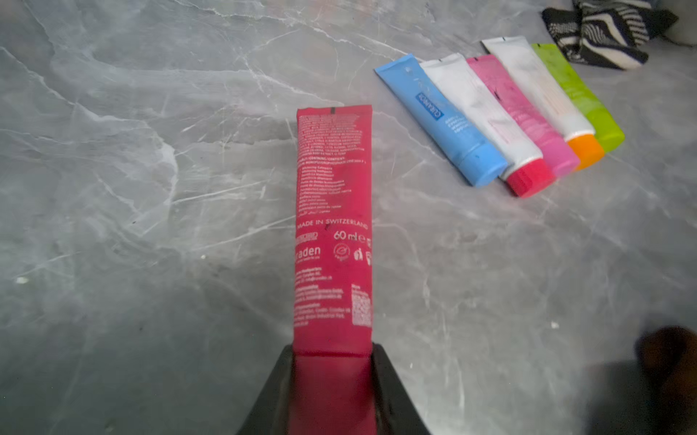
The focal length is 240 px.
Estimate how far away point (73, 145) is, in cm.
18.7
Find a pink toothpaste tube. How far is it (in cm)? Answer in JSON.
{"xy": [562, 160], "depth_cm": 20.1}
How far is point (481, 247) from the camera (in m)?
0.19
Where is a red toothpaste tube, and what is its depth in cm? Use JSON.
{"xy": [332, 399], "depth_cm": 7.8}
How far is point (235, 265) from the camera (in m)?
0.17
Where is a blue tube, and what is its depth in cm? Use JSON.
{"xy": [470, 151], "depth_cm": 19.8}
